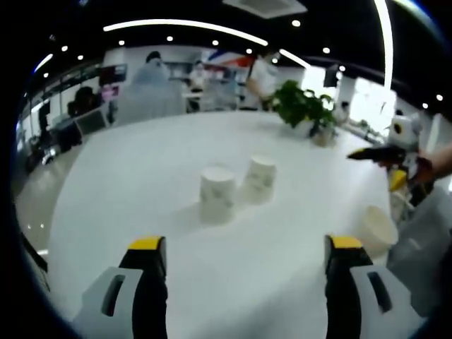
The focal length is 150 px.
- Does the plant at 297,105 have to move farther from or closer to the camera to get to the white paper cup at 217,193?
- Closer.
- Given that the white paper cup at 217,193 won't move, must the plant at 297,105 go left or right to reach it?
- Left.
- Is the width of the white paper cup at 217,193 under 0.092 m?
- Yes.
